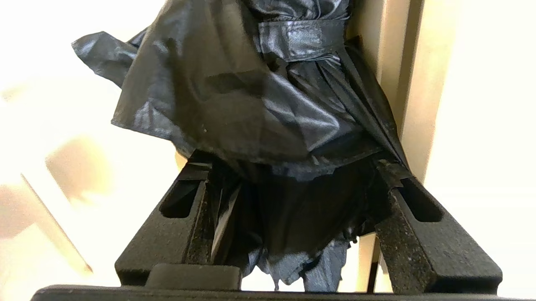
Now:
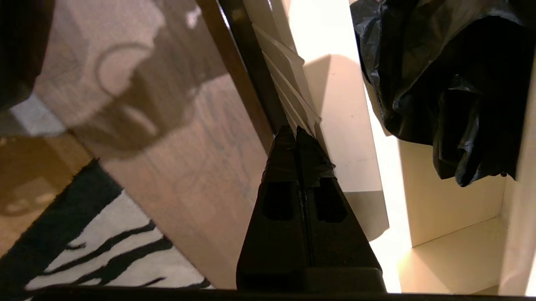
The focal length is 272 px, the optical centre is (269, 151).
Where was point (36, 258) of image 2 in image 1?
out of view
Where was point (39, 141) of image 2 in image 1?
out of view
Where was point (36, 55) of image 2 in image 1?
out of view
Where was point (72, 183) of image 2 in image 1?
out of view
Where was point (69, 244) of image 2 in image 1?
out of view
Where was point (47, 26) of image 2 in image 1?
out of view
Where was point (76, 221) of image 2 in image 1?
out of view
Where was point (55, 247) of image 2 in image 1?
out of view
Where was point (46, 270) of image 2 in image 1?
out of view
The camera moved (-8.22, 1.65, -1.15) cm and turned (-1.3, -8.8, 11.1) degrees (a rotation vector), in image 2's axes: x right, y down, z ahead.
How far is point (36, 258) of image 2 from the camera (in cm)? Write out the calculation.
In image 1: out of view, so can't triangulate
Estimated depth ≈ 63.2 cm
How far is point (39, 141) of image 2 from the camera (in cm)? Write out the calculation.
In image 1: out of view, so can't triangulate
Estimated depth ≈ 50.6 cm
